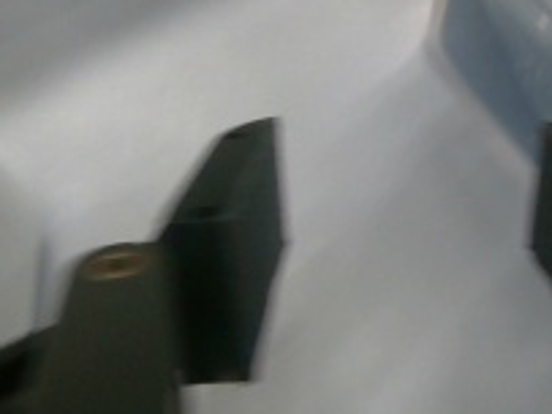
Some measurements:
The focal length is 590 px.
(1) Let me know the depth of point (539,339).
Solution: 0.127 meters
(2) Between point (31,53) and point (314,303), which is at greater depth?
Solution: point (31,53)
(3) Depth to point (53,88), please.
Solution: 0.165 meters
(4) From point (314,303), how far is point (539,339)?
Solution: 0.052 meters
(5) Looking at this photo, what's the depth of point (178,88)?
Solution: 0.161 meters
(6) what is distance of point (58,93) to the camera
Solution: 0.164 meters
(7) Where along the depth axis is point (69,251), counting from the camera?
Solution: 0.148 meters
